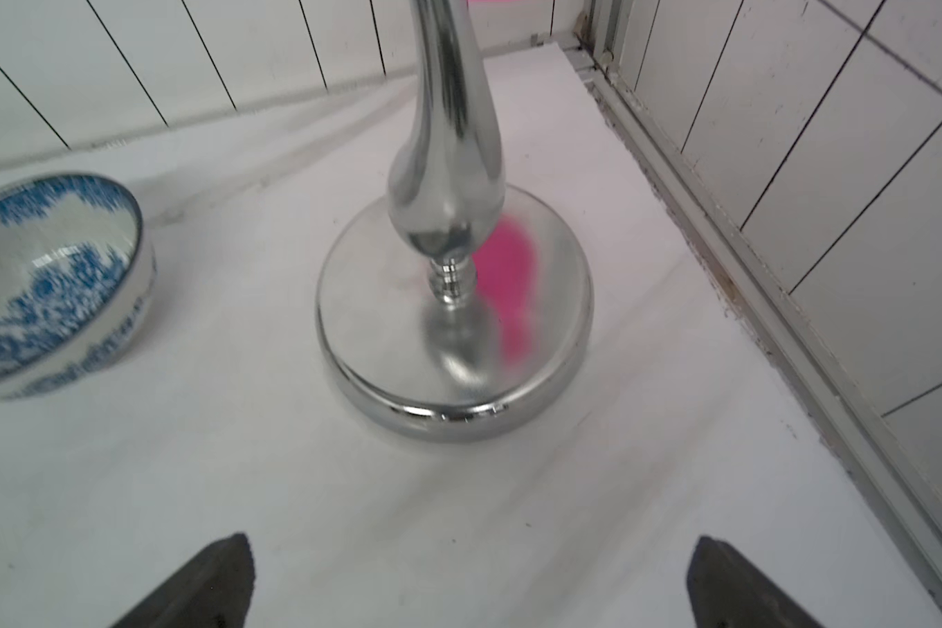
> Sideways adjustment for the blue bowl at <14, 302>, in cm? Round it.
25 centimeters to the left.
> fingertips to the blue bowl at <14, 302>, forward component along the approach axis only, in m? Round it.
0.16 meters.
